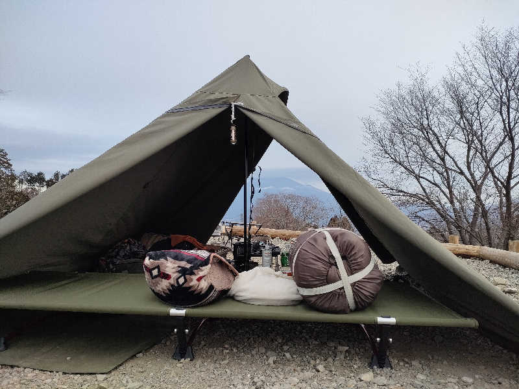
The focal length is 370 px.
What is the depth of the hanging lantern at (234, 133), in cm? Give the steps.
Endpoints: (233, 124), (233, 145)
Actual size ≈ 15.1 cm
Size in pixels = 145 - 124 = 21 px
Depth = focal length × actual size / size in pixels = 370 × 15.1 / 21 = 266.0 cm
